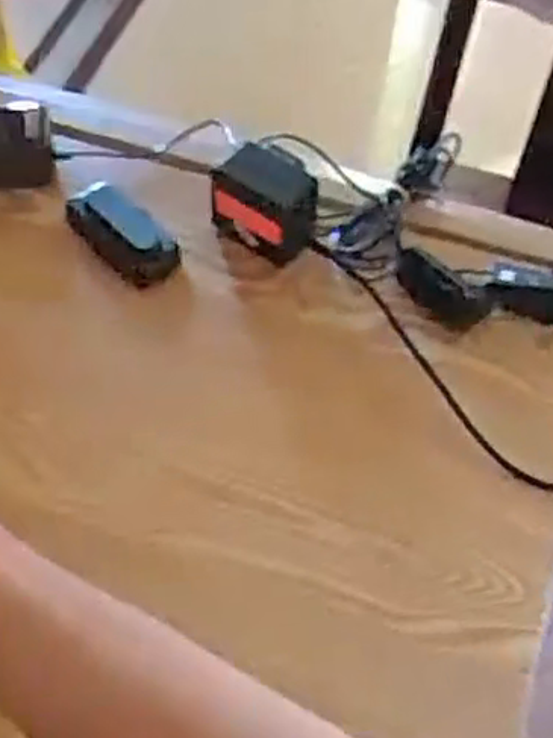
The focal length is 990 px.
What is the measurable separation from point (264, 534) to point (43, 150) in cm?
39.6

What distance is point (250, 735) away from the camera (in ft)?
1.15

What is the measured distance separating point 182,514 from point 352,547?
0.382ft

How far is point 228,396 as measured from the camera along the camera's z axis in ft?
2.41

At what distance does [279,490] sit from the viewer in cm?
69.6

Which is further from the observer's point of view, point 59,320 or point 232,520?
point 59,320

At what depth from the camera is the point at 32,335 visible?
74.7 cm

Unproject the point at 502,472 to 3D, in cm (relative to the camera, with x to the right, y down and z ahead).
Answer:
(15.9, 7.2, 71.6)

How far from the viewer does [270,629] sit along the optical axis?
2.104 feet

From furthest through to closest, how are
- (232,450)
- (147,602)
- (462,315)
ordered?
(462,315)
(232,450)
(147,602)

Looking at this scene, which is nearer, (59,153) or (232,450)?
(232,450)

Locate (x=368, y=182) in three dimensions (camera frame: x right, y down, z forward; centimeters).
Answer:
(8.2, -16.9, 88.4)

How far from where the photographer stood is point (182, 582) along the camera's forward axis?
0.65m

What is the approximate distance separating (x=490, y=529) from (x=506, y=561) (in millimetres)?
24

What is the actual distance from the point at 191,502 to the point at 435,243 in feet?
0.97

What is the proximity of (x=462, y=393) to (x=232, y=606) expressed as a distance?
24.9 centimetres

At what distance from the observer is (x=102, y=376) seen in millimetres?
731

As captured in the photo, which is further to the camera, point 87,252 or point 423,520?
point 87,252

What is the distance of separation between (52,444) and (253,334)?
17.5 centimetres

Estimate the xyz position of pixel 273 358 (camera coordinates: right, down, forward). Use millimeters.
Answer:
(-3, -9, 752)

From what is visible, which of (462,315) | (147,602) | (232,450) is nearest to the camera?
(147,602)

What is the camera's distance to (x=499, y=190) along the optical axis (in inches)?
56.51

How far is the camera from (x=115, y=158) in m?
0.85
